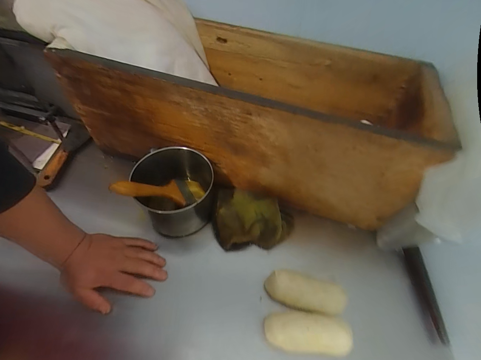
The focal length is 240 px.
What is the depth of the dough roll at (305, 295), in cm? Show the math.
Edge pixels: (265, 280), (346, 305)
Physical size across the view ≈ 14.0 cm
Size in pixels = √((346 − 265)² + (305 − 280)²) = 85 px
Depth = focal length × physical size ÷ size in pixels = 240 × 14.0 ÷ 85 = 39.5 cm
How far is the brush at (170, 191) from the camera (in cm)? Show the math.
Edge pixels: (109, 188), (205, 191)
Physical size across the view ≈ 17.6 cm
Size in pixels = √((205 − 109)² + (191 − 188)²) = 96 px
Depth = focal length × physical size ÷ size in pixels = 240 × 17.6 ÷ 96 = 44.0 cm
